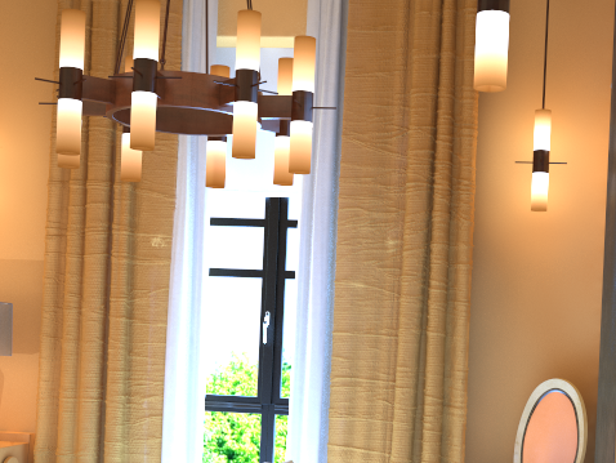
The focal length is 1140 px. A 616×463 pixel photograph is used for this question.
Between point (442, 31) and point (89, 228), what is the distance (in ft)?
7.31

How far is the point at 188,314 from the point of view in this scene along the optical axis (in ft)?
21.3

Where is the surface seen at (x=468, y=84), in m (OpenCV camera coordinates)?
(0.86, -0.78, 6.20)

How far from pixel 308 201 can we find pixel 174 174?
769 millimetres

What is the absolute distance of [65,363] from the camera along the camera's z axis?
21.2 ft

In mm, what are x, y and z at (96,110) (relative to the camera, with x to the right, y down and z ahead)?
(-851, -481, 4756)

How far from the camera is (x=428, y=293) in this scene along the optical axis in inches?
243

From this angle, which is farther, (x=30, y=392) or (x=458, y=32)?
(x=30, y=392)

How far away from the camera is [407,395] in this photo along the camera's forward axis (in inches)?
239

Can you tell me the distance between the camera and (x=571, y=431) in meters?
5.81

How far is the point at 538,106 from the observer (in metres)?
6.32

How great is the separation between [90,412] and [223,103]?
104 inches

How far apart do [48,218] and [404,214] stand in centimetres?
201

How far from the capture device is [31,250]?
268 inches

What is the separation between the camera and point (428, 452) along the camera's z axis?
6008 mm

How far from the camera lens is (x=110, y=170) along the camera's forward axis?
21.6 ft

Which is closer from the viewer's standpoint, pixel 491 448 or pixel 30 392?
pixel 491 448

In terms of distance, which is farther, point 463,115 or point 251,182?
point 251,182

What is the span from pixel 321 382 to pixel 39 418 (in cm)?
162

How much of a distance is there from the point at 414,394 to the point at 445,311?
1.56 ft

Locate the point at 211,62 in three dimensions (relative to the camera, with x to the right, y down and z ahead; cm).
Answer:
(-53, -94, 661)
